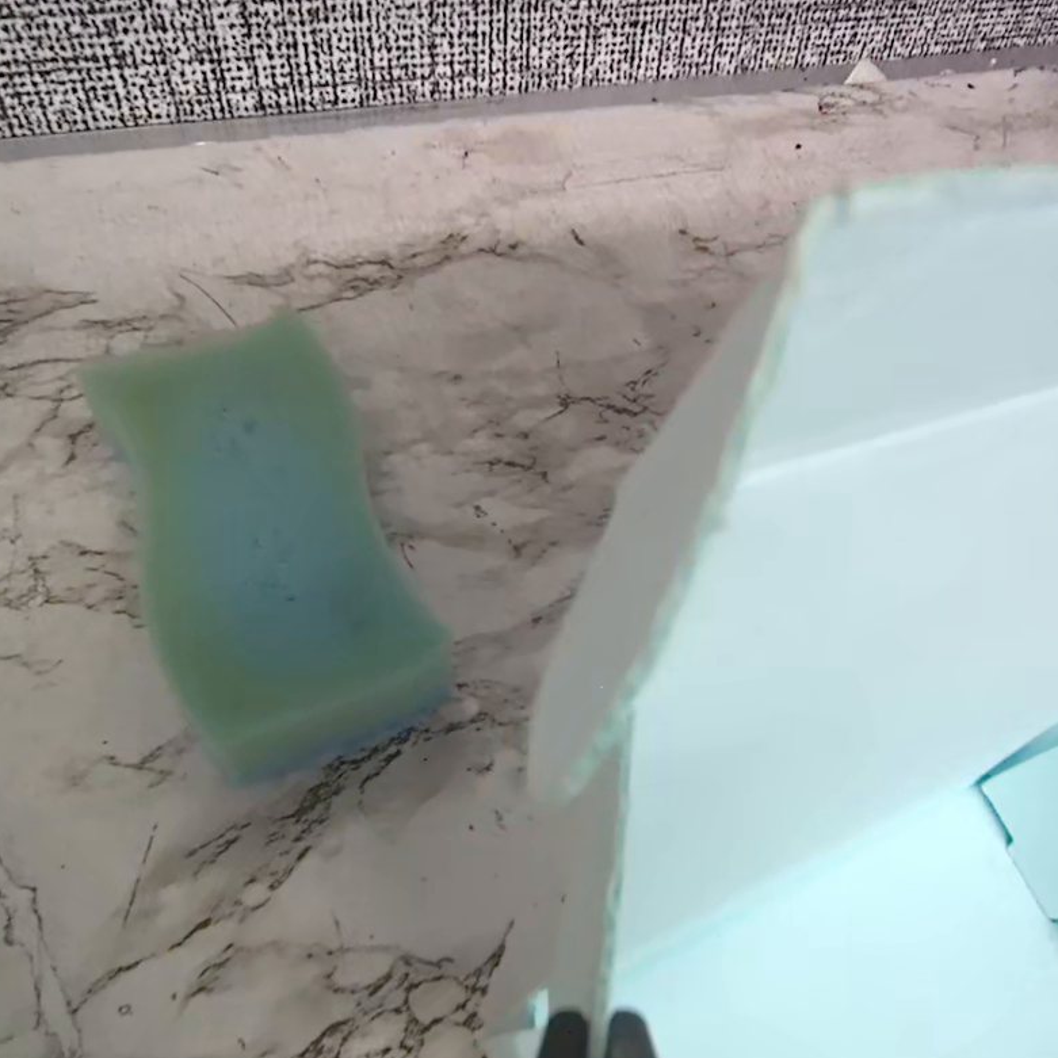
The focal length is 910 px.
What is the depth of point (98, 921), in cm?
20.7
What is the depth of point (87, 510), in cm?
25.4
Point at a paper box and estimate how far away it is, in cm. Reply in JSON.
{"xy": [934, 980], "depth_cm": 20.8}
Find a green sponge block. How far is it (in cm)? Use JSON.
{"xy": [263, 556], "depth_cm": 22.0}
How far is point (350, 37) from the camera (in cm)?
35.7
